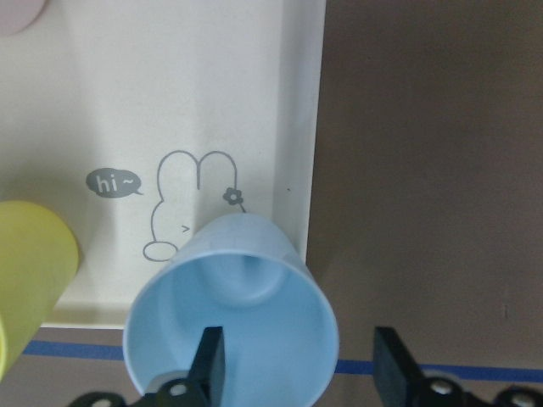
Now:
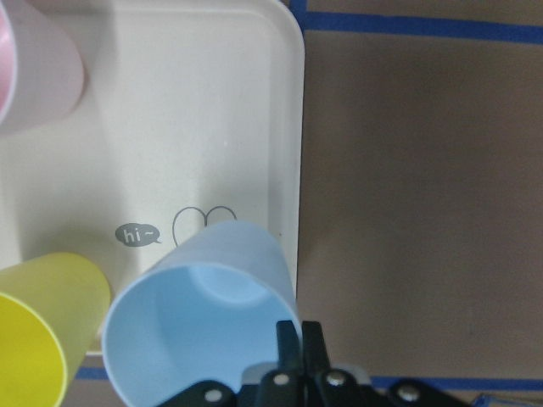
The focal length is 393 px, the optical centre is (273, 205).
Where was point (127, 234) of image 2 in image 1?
[101, 182]
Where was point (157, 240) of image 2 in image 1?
[137, 191]
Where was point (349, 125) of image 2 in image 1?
[380, 56]
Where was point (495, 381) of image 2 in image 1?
[528, 373]
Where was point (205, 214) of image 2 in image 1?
[198, 160]
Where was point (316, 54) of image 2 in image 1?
out of view
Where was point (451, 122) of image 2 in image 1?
[504, 58]
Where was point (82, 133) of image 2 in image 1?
[46, 50]
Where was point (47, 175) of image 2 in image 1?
[1, 102]
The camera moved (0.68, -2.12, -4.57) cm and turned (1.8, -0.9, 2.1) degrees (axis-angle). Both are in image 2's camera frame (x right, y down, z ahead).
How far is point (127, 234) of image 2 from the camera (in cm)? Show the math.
Same point in image 1: (101, 182)
Lens distortion: small
With the camera's turn undone = (101, 182) rotated by (-1.8, 0.9, -2.1) degrees = (108, 201)
Disparity in y = 201 − 234 = -33 px
Pixels from centre = 201 − 205 = -4 px
Depth = (focal length × move down − pixels from centre × move ahead) / disparity = (393 × (-2.12) − (-4) × (-4.57)) / (-33) = (-833.16 − 18.28) / (-33) = -851.44 / (-33) = 25.8 cm
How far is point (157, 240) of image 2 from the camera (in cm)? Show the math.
Same point in image 1: (137, 191)
Lens distortion: small
With the camera's turn undone = (137, 191) rotated by (-1.8, 0.9, -2.1) degrees = (144, 208)
Disparity in y = 208 − 240 = -32 px
Pixels from centre = 208 − 205 = 3 px
Depth = (focal length × move down − pixels from centre × move ahead) / disparity = (393 × (-2.12) − 3 × (-4.57)) / (-32) = (-833.16 − (-13.71)) / (-32) = -819.45 / (-32) = 25.6 cm
